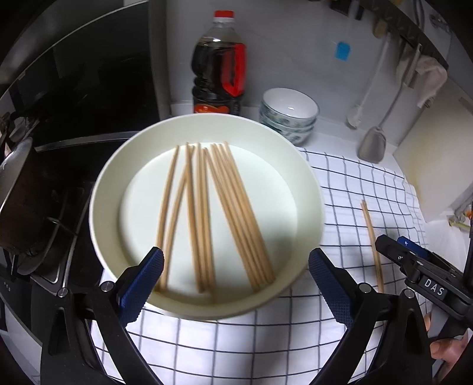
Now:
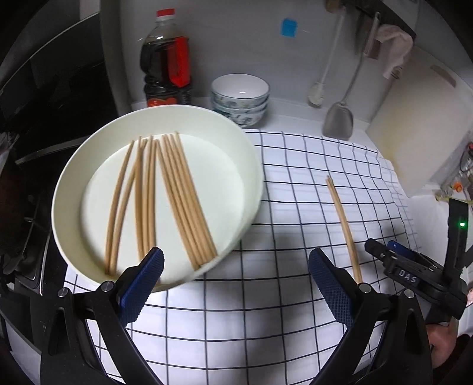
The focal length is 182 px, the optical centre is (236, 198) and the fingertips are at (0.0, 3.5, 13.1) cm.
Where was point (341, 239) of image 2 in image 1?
[371, 261]
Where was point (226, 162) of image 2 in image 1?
[279, 181]
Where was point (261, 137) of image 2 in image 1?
[307, 156]
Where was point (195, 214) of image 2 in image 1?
[253, 234]
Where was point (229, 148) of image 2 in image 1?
[282, 167]
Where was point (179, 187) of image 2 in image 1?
[235, 202]
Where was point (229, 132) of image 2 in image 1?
[285, 151]
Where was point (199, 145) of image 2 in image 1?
[251, 160]
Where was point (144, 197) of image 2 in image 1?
[197, 209]
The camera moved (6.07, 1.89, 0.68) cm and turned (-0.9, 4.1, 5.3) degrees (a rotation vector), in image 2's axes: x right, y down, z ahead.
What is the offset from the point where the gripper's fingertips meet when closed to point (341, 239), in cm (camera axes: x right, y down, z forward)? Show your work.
Match in image 1: (371, 261)
Lens distortion: too large to triangulate
Depth by eye ~ 25.6 cm
Right of the camera ~ 17.1 cm
Down from the camera ~ 6.8 cm
From the fingertips = (right, down, depth) - fingertips = (17.1, 6.8, 25.6) - (0.0, 3.5, 13.1) = (17.1, 3.3, 12.5) cm
Between the fingers? no
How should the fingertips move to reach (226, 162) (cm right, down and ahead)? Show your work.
Match in image 1: (279, 181)
Lens distortion: small
Without the rotation = (279, 181) rotated by (0.9, -4.1, -5.3) degrees = (264, 175)
Shift in x = 264 - 226 = 38 px
Pixels from centre = 264 - 236 = 28 px
Depth = (focal length * move right - pixels from centre * move ahead) / shift = (182 * 6.07 - 28 * 0.68) / 38 = (1104.74 - 19.04) / 38 = 1085.7 / 38 = 28.6 cm
Right of the camera = (x - centre x) * depth / focal length = (226 - 236) * 28.6 / 182 = -1.6 cm
Down from the camera = (y - centre y) * depth / focal length = (162 - 198) * 28.6 / 182 = -5.7 cm
From the fingertips = (right, down, depth) - fingertips = (-1.6, -5.7, 28.6) - (0.0, 3.5, 13.1) = (-1.6, -9.2, 15.5) cm
Between the fingers? no
